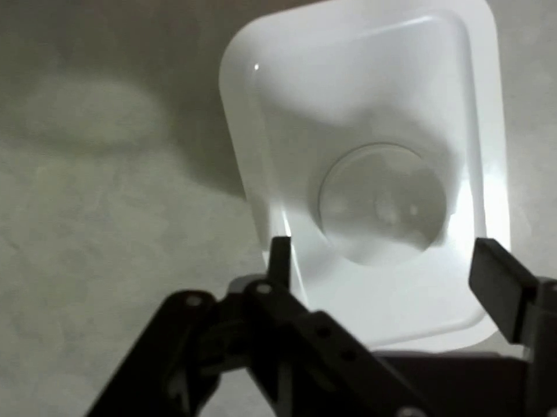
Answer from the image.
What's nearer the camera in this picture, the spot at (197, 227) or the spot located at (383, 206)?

spot located at (383, 206)

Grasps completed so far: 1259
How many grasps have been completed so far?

So far, 1259 grasps have been completed.

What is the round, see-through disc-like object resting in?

It is resting in a white rectangular tray with rounded corners.

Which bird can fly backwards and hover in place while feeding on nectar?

The hummingbird

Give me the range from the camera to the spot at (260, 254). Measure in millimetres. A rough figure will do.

366

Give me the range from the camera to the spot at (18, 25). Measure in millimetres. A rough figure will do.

315

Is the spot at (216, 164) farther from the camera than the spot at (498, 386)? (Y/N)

Y

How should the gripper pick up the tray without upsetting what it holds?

Grip it gently by the rim and keep it level so that nothing inside slides or tips out.

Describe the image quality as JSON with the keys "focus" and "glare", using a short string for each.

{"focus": "slightly soft", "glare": "bright reflections on the shiny white surface"}

